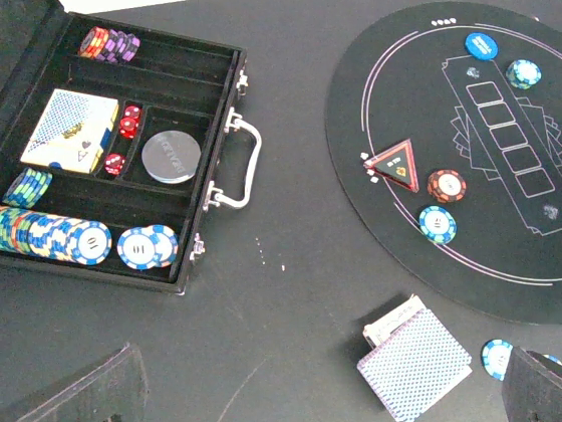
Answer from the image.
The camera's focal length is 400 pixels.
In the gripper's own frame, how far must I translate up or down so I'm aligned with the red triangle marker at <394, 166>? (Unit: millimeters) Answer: 56 millimeters down
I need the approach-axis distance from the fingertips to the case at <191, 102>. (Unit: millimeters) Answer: 398 millimeters
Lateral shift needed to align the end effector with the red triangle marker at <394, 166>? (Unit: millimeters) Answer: 80 millimeters to the right
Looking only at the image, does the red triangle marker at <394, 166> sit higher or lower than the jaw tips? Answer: Higher
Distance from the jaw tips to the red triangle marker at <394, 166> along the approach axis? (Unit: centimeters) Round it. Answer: 38 centimeters
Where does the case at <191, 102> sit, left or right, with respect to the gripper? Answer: Left
